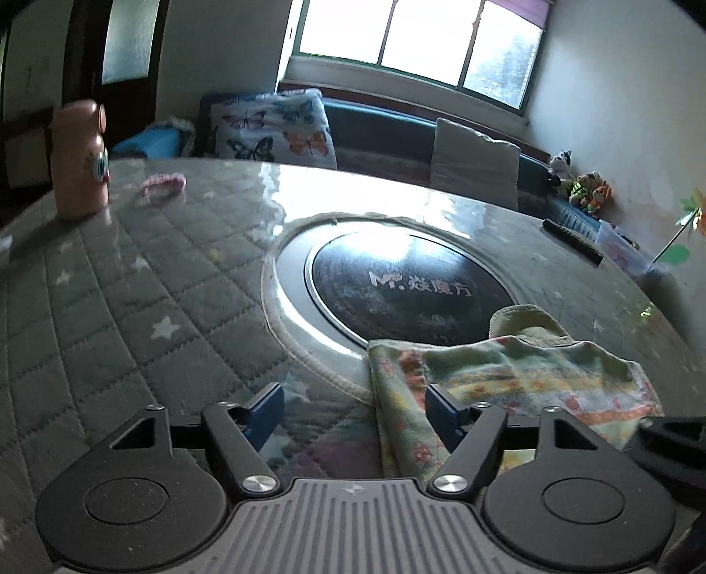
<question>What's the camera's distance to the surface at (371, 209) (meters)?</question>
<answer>0.47 meters.</answer>
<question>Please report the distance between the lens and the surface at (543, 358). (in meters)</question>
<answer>Approximately 0.24 meters.</answer>
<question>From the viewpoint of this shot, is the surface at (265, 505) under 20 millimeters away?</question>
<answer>No</answer>
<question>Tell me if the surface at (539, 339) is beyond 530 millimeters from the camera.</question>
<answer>No</answer>
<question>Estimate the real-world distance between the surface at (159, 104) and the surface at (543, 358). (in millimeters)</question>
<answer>About 2253 millimeters apart.</answer>
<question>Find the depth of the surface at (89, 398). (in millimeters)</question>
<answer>Around 154 millimeters.</answer>
